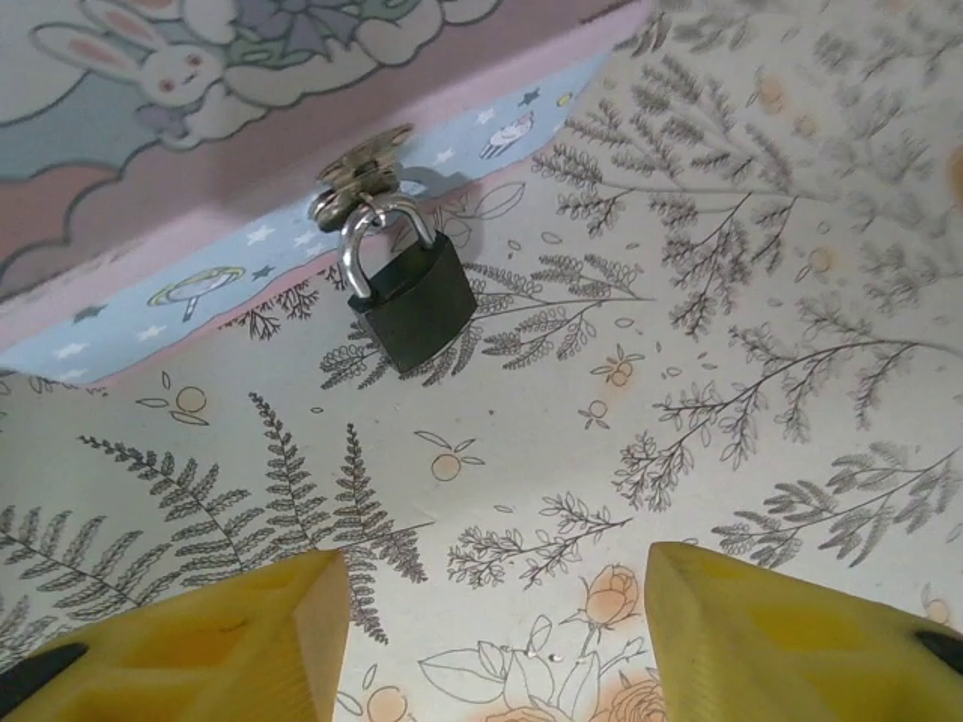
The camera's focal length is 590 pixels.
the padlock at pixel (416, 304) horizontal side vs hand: Left.
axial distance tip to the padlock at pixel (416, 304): 7.5 cm.
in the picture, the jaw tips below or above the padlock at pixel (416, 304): Below.
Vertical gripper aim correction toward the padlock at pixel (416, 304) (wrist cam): Up.
